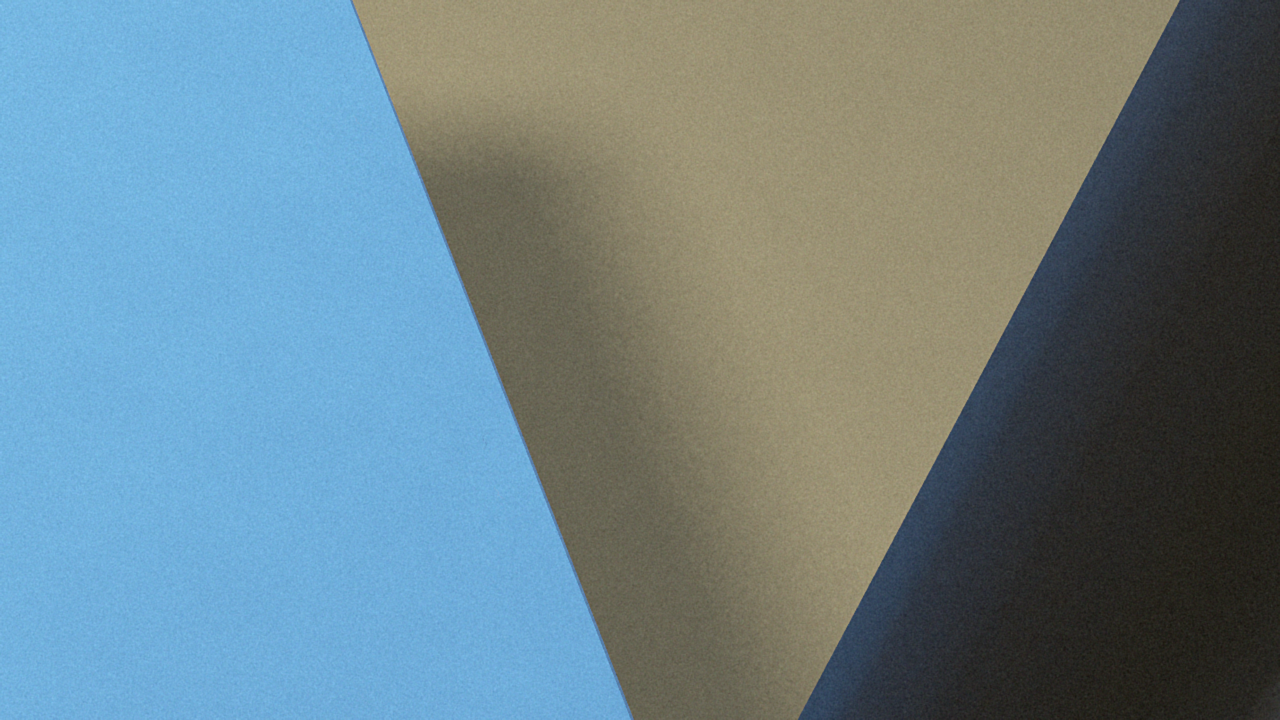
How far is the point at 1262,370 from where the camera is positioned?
0.480 m

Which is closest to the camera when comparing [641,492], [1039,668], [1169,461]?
[1169,461]

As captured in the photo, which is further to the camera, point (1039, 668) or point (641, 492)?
point (641, 492)

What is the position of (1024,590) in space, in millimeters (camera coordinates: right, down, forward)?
(51, 31, 528)

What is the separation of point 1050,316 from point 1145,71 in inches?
1.51

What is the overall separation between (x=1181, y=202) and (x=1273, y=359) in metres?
0.022

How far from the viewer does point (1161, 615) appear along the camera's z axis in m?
0.518

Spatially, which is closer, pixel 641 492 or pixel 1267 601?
pixel 1267 601

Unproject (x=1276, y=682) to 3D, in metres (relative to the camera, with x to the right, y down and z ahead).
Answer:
(0.086, 0.044, 0.536)

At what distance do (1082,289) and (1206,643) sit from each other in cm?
5.4

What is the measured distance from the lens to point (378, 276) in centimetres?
132.7

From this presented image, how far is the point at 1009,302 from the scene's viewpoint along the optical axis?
244.2 centimetres

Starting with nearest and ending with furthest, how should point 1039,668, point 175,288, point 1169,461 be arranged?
point 1169,461
point 1039,668
point 175,288

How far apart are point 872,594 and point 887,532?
66.71 inches

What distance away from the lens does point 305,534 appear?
122.9cm

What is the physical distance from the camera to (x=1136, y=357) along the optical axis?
1.616 feet

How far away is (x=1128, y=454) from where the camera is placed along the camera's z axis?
19.77 inches

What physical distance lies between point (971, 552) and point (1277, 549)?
48 mm

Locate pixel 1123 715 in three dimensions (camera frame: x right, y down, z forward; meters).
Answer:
(0.065, 0.048, 0.535)

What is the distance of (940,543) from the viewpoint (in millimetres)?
542

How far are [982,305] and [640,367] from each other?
9.63 inches

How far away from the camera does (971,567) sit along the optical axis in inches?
21.13

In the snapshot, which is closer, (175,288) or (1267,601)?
(1267,601)
